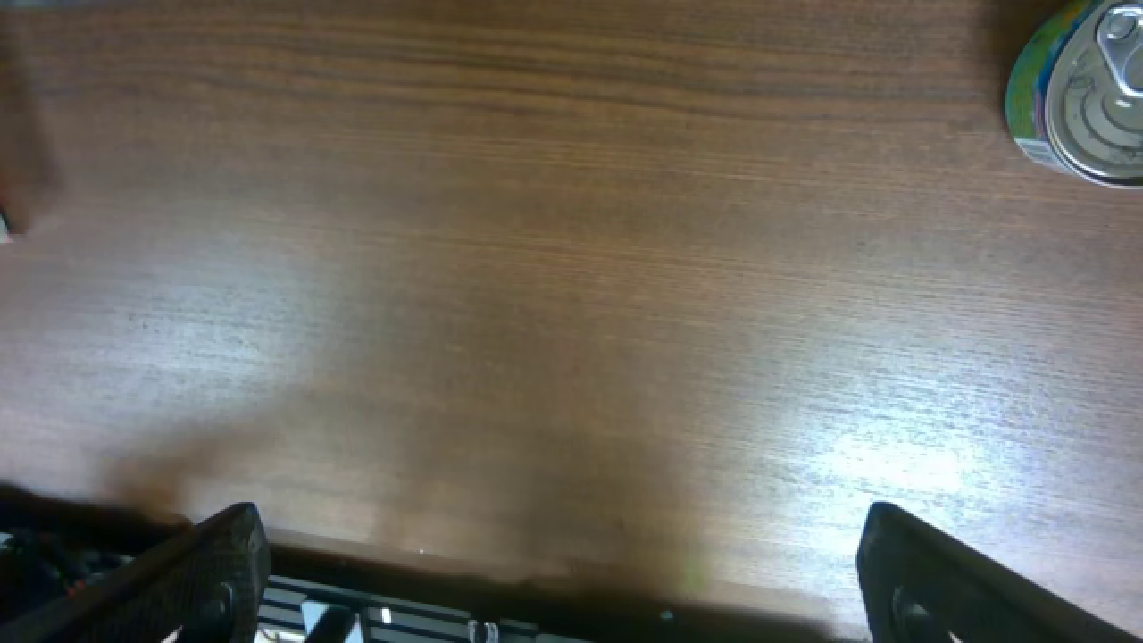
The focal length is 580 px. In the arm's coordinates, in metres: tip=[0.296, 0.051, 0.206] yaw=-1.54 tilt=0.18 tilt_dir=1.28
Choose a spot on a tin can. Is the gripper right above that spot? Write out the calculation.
Tin can: pixel (1074, 100)
Spot straight below the gripper: (642, 236)
Offset right in the picture ≈ 0.158 m
Offset up in the picture ≈ 0.066 m
Picture right, in the arm's axes = (cos(yaw), sin(yaw)) = (cos(-1.54), sin(-1.54)) = (0.031, -1.000)
Picture up, in the arm's axes = (-sin(yaw), cos(yaw)) = (1.000, 0.031)
Move = offset right × picture right + offset up × picture up = 0.158 × (0.031, -1.000) + 0.066 × (1.000, 0.031) = (0.071, -0.156) m
Target = tip + move = (0.296, 0.051) + (0.071, -0.156) = (0.367, -0.105) m
Distance to move = √(0.071² + (-0.156)²) = 0.171 m
Lined up (within 0.02 m)? 0.171 ≥ 0.02, so no
